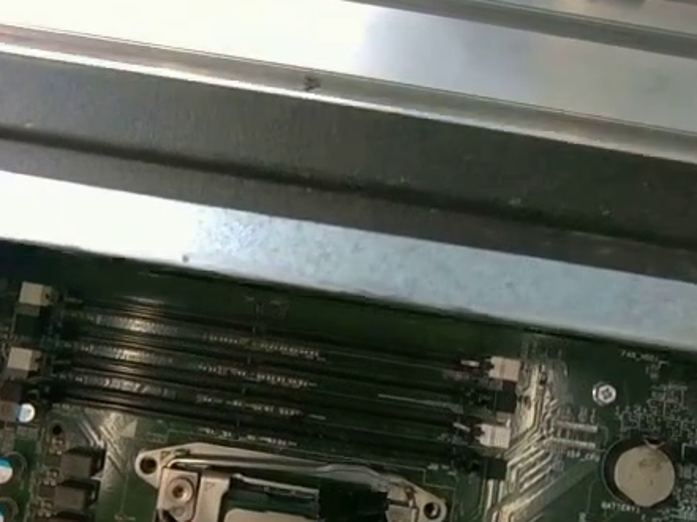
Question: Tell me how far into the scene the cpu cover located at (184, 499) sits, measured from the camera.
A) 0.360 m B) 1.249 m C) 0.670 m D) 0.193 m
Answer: D

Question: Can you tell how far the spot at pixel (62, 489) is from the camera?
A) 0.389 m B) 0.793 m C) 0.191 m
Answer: C

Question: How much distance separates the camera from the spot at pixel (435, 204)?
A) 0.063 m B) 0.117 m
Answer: A

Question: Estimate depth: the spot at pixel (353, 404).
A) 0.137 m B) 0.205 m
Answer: B

